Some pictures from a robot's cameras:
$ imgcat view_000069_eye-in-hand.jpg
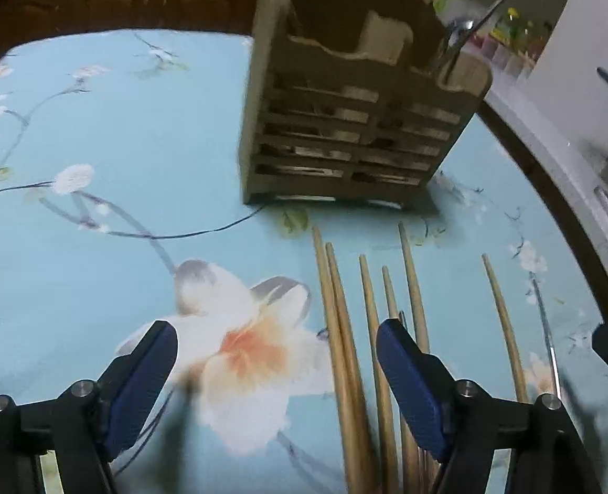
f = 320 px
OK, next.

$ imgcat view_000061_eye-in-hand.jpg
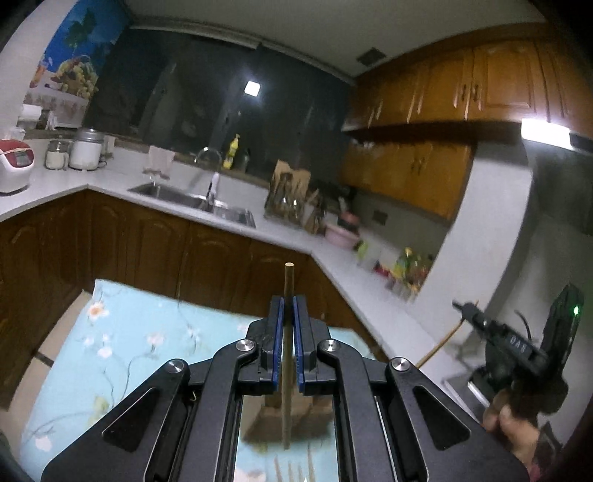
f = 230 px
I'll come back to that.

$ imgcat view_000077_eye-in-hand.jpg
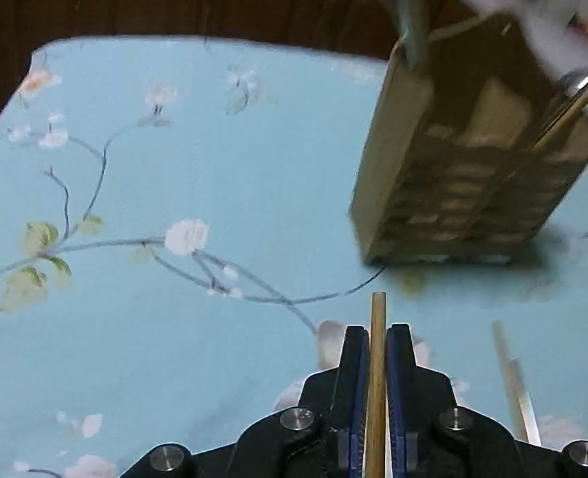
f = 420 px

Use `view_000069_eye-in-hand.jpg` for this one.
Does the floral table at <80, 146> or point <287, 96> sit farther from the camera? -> floral table at <80, 146>
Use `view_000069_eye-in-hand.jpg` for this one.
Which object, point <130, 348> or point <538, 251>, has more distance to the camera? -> point <538, 251>
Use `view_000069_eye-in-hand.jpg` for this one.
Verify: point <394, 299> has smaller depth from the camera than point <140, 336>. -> No
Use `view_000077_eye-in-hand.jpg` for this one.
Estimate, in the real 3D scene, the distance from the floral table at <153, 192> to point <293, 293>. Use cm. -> 14.4
